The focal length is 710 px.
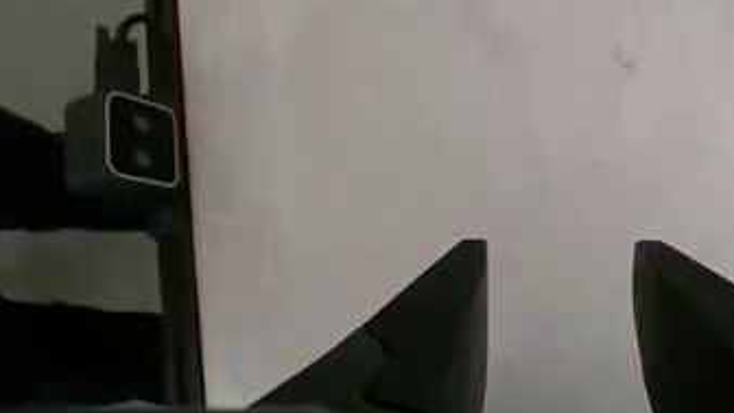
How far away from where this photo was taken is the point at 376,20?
13.96 inches

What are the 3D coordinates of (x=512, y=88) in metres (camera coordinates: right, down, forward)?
(0.067, -0.054, 0.319)

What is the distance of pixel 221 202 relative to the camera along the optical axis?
14.88 inches

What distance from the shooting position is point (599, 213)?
29.3 centimetres

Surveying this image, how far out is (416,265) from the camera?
32.7 cm

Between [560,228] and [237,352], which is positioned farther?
[237,352]

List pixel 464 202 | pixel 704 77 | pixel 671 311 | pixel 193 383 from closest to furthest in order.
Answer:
pixel 671 311, pixel 704 77, pixel 464 202, pixel 193 383

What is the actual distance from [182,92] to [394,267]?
0.158 m

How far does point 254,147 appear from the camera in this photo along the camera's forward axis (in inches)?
14.74

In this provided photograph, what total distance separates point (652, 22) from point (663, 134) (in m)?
0.052

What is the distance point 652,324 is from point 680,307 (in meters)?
0.013

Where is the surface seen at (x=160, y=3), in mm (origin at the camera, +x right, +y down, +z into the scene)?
(-114, -115, 415)

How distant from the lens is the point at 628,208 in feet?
0.946

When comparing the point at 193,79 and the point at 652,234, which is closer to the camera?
the point at 652,234

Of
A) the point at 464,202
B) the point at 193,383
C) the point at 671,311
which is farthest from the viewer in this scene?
the point at 193,383

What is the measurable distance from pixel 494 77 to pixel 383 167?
0.223 ft

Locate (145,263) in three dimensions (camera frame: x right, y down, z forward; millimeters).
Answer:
(-117, 30, 413)

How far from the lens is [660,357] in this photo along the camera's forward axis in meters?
0.091

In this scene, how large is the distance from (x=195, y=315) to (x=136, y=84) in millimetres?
121

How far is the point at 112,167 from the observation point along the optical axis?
1.133 feet

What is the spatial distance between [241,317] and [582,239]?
6.68 inches

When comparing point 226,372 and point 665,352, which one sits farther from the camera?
point 226,372

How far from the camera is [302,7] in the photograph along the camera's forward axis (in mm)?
375
